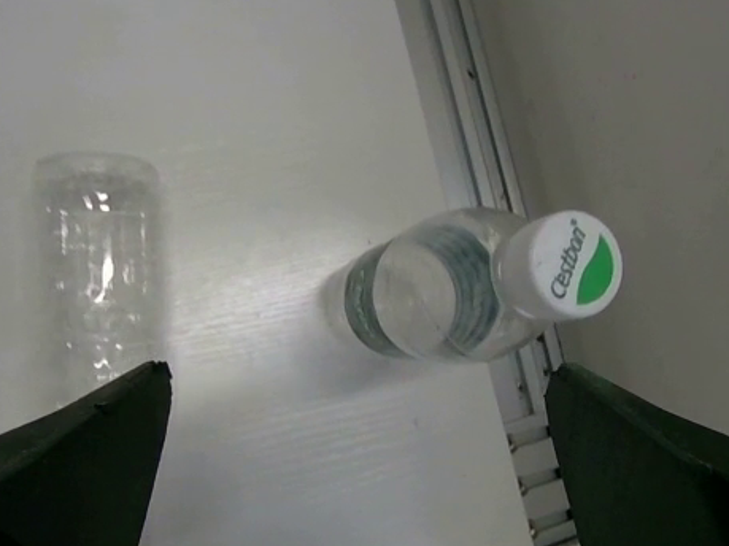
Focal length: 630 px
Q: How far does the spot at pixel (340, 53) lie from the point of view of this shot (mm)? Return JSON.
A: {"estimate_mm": 414}
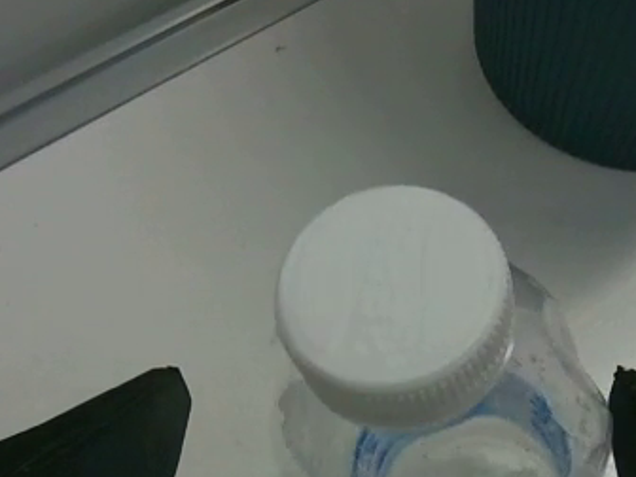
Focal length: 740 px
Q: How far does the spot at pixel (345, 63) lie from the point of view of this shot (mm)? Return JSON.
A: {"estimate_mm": 386}
